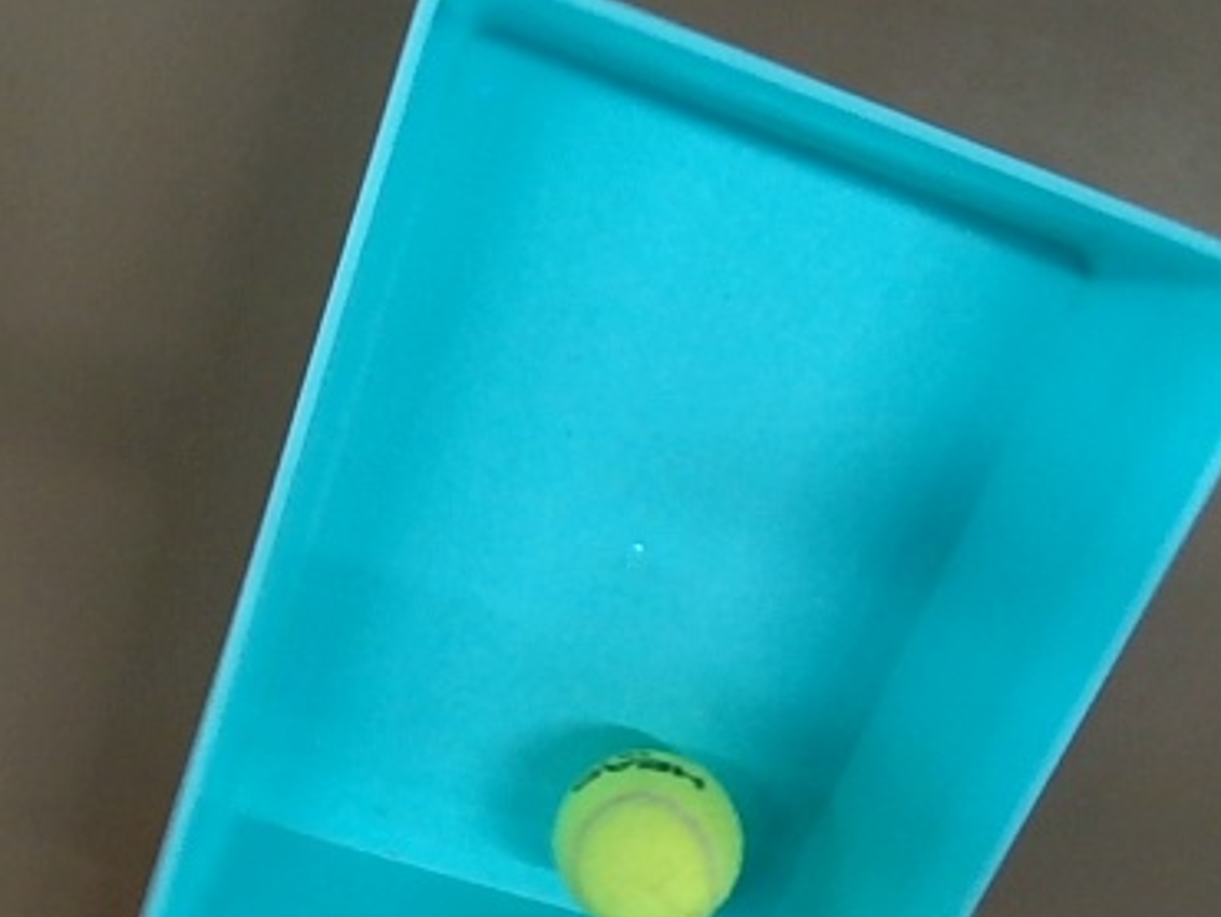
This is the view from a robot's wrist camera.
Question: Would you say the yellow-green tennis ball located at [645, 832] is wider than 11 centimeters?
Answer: No

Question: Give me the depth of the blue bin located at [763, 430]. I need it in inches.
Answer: 17.3 inches

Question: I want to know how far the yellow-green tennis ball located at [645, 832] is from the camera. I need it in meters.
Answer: 0.436 meters

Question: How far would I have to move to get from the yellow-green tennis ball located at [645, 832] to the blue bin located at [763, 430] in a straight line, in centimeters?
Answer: 14.4 centimeters

